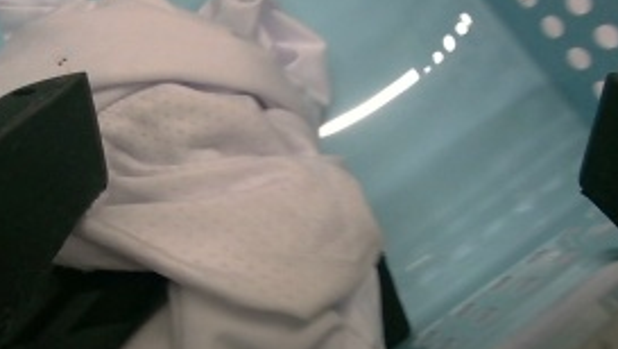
The 3D distance between the light blue perforated basket at (x=553, y=1) and the crumpled white cloth at (x=213, y=193) comes to six inches.
The distance from the spot at (x=263, y=332) to the spot at (x=202, y=220) is one inch.
The distance from the camera to the crumpled white cloth at (x=213, y=193) is four inches.
Depth-wise, of the light blue perforated basket at (x=553, y=1) and the spot at (x=263, y=332), the nearer is the spot at (x=263, y=332).
The z-distance from the camera to the spot at (x=521, y=214) is seven inches.
The real-world distance between the spot at (x=82, y=291) and the spot at (x=533, y=134) is approximately six inches.
